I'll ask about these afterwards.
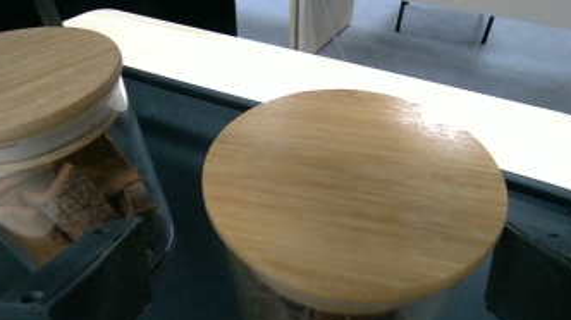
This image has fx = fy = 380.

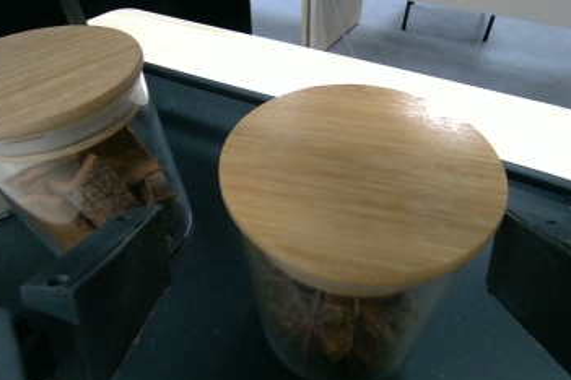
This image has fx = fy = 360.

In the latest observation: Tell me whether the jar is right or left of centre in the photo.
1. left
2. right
1.
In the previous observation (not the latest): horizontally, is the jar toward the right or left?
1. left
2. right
1.
